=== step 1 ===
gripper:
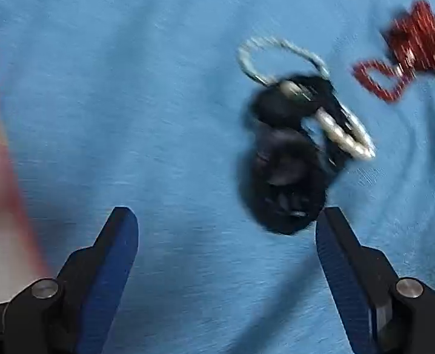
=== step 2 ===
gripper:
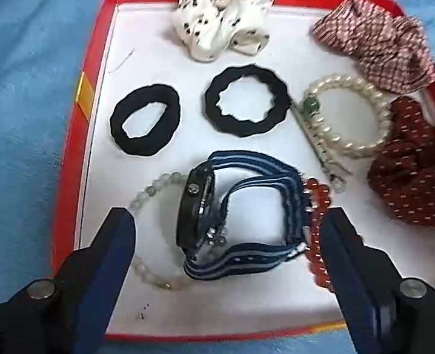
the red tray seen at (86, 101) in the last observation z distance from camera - 218 mm
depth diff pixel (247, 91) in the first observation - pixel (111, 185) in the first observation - 45 mm
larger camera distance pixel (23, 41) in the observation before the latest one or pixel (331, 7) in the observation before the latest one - Pixel (331, 7) in the observation before the latest one
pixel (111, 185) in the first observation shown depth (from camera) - 203 mm
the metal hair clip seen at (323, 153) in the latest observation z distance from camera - 229 mm
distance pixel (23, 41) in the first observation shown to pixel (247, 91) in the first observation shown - 169 mm
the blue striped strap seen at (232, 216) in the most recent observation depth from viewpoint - 206 mm
